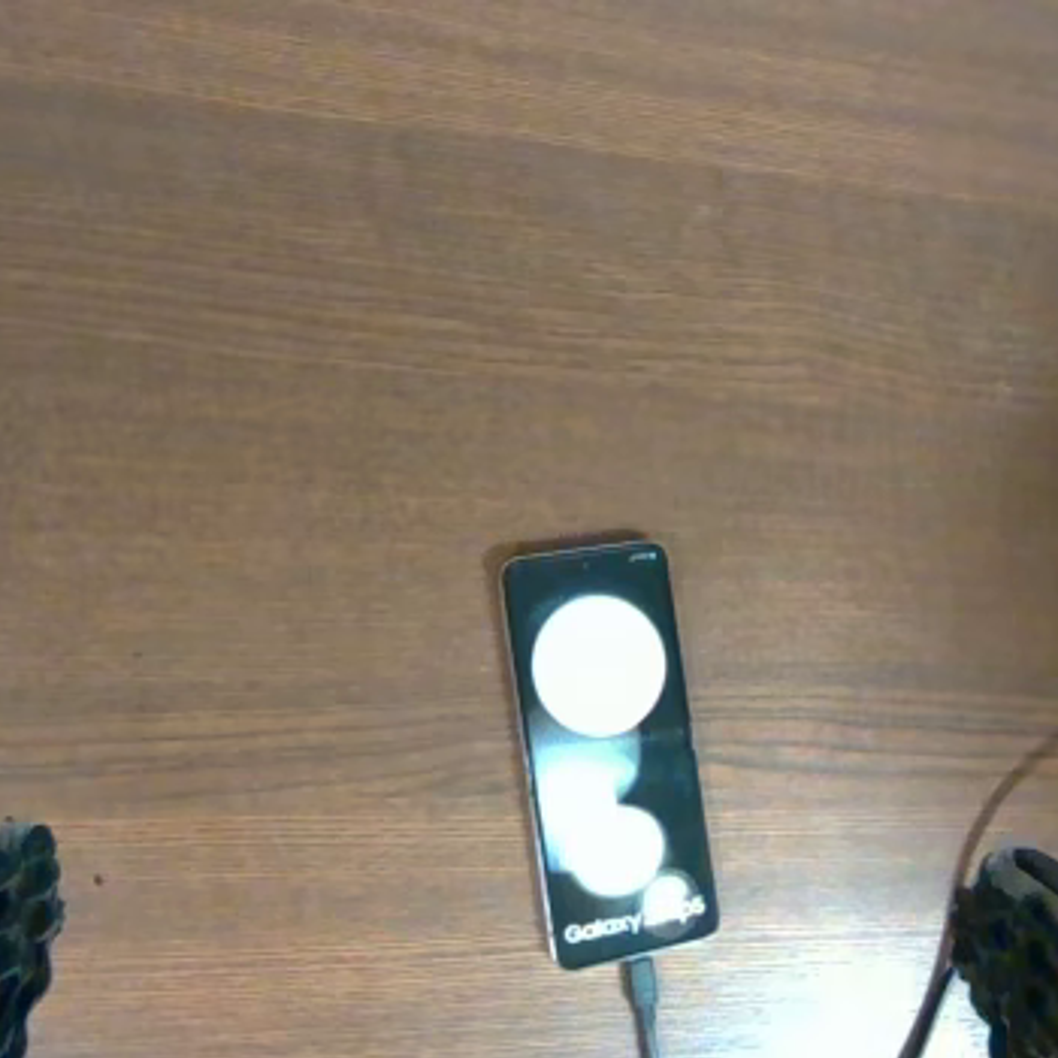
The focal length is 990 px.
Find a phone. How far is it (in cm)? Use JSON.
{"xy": [584, 593], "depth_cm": 40.3}
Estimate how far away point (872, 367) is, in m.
0.451
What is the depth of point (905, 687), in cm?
43.9
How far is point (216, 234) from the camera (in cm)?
38.8
